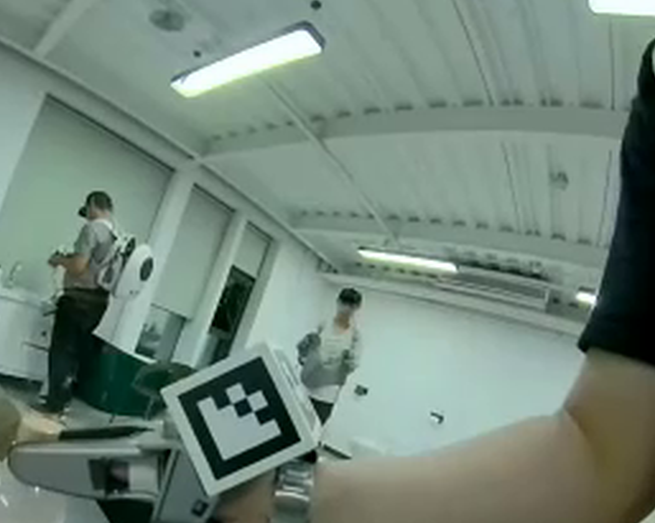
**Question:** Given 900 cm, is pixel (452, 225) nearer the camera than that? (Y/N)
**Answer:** Y

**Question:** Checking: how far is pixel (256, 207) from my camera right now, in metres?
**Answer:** 4.892 m

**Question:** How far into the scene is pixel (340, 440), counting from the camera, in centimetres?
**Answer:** 516.2 cm

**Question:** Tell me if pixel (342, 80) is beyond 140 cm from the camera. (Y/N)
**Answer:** Y

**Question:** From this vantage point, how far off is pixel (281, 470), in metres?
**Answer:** 0.204 m

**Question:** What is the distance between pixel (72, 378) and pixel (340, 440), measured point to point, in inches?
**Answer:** 155.2 in

